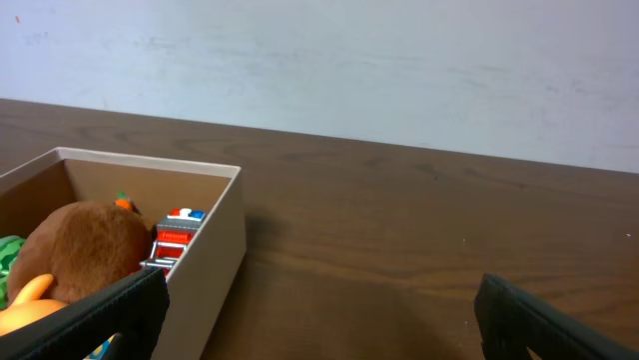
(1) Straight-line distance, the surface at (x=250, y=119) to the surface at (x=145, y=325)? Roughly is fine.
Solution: ~56cm
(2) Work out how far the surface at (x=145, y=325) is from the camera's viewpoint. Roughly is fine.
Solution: ~9cm
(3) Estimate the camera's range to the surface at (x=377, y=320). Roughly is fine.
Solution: ~28cm
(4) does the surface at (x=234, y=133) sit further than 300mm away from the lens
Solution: yes
